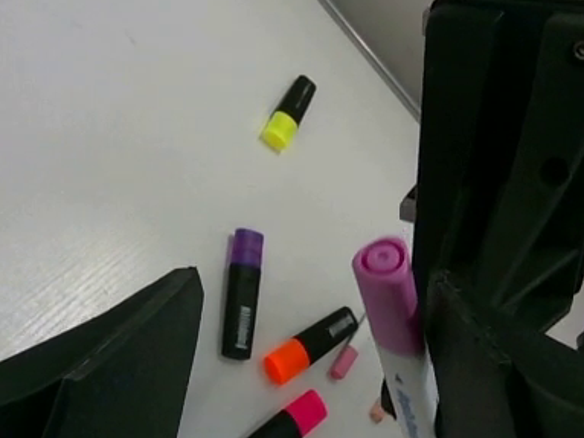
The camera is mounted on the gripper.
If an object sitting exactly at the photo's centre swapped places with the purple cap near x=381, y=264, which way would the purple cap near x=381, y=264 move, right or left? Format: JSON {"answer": "left"}
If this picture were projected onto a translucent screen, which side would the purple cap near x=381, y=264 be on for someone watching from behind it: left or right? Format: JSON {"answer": "left"}
